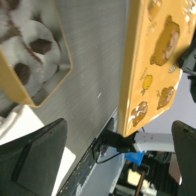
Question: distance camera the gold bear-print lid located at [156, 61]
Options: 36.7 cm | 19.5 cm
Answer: 19.5 cm

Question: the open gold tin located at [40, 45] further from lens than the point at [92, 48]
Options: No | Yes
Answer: No

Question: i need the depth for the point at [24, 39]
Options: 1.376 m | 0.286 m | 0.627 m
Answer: 0.286 m

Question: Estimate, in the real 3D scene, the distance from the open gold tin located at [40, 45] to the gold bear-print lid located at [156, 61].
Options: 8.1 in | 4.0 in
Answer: 8.1 in

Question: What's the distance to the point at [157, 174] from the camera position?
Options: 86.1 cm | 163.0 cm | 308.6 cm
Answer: 308.6 cm

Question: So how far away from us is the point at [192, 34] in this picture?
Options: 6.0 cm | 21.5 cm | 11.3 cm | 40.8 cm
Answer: 21.5 cm

